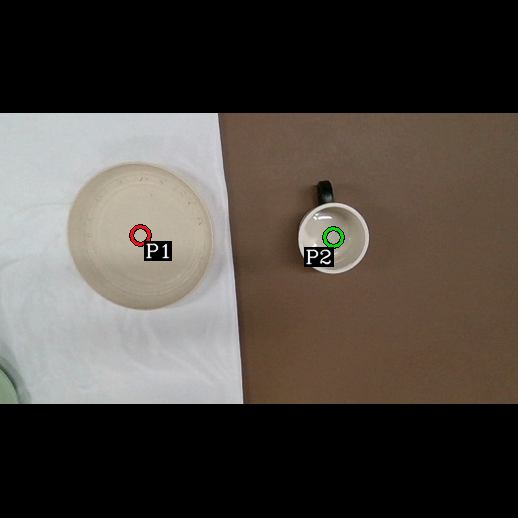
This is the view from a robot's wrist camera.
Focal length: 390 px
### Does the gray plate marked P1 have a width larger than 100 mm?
yes

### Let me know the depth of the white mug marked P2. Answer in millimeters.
I'd say 604 mm.

